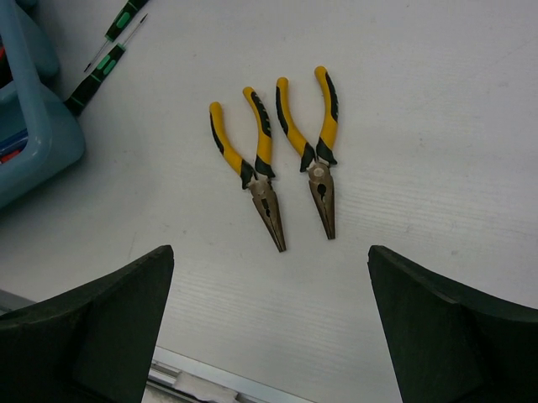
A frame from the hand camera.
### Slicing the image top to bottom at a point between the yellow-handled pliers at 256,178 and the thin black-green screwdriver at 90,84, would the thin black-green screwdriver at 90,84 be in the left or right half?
Left.

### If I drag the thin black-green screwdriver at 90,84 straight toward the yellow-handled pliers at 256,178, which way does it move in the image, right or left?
Right.

